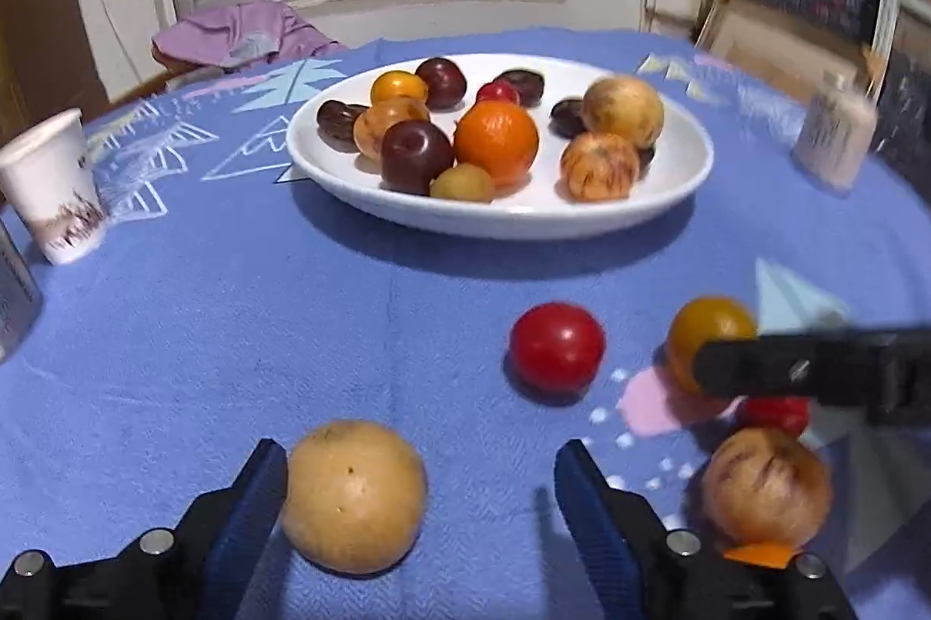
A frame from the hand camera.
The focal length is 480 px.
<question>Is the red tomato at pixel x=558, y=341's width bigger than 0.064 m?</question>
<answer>no</answer>
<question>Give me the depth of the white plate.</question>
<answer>0.174 m</answer>
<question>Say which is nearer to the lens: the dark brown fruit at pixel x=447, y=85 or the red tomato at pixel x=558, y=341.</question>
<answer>the red tomato</answer>
